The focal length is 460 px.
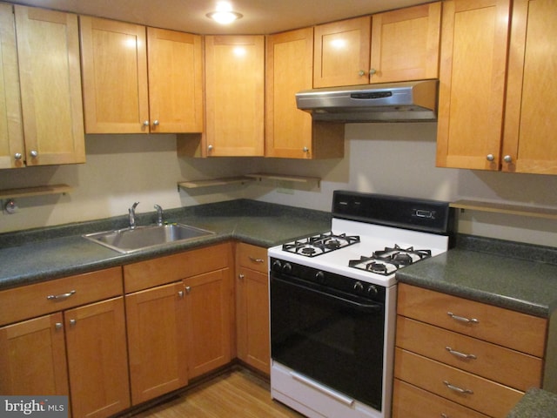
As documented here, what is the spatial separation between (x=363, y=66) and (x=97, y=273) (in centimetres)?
174

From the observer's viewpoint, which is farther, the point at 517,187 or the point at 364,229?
the point at 364,229

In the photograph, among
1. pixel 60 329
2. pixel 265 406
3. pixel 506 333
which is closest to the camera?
pixel 506 333

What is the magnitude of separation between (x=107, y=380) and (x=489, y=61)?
7.87ft

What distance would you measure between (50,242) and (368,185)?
6.29 feet

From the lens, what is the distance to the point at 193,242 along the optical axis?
2654 mm

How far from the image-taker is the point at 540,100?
6.32 feet

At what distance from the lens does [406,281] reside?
207cm

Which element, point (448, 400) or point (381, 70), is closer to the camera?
point (448, 400)

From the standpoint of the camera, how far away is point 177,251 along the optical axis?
2590 mm

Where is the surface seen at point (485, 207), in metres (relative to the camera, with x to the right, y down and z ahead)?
(1.02, -0.01, 2.29)

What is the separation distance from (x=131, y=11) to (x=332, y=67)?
1.11 meters

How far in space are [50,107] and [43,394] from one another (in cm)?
140

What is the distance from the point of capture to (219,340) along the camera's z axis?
114 inches

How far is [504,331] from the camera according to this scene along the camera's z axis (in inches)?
71.2

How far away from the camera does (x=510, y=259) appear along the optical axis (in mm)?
2303

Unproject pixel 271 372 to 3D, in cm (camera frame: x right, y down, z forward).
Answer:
(-4, 95, 269)

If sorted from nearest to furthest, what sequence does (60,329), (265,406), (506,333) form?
(506,333)
(60,329)
(265,406)

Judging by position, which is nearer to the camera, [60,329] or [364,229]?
[60,329]

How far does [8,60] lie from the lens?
221cm

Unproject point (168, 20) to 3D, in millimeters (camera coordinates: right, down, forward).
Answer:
(-616, -1054, 2592)

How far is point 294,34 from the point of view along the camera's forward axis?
2795 millimetres

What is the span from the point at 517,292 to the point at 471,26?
1.18 meters
